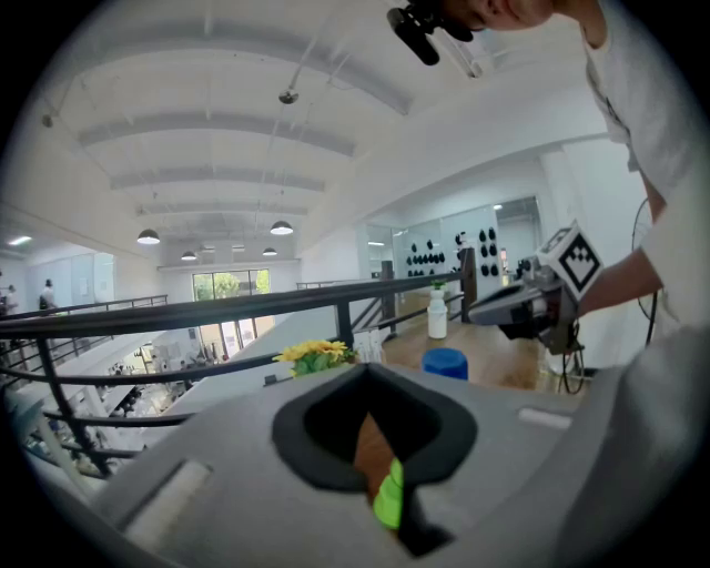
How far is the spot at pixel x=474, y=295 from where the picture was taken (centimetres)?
165.3 centimetres
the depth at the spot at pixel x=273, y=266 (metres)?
5.434 metres
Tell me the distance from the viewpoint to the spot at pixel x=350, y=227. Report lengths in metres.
3.633 metres
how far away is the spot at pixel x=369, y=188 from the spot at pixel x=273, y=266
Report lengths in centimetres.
436.3 centimetres
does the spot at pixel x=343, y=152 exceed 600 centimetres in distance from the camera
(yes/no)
no
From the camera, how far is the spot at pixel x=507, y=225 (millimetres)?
3321 millimetres
